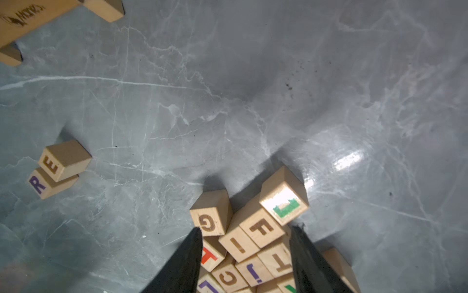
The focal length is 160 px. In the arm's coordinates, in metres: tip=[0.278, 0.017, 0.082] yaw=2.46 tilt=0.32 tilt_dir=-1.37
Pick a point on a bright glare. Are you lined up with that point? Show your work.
Bright glare: pixel (353, 158)
Spot straight below the gripper: (260, 177)
Offset right in the image ≈ 0.079 m
Offset up in the image ≈ 0.027 m
Image right, in the arm's axes = (cos(yaw), sin(yaw)) = (cos(2.46), sin(2.46)) = (-0.777, 0.630)
Image up, in the arm's axes = (-sin(yaw), cos(yaw)) = (-0.630, -0.777)
Move = offset right · image right + offset up · image up = 0.079 · (-0.777, 0.630) + 0.027 · (-0.630, -0.777) = (-0.078, 0.029) m
New position = tip + move = (0.278, 0.017) + (-0.078, 0.029) = (0.200, 0.046) m
Length of the move = √((-0.078)² + 0.029²) = 0.083 m
Lined up (within 0.02 m)? 0.083 ≥ 0.02, so no
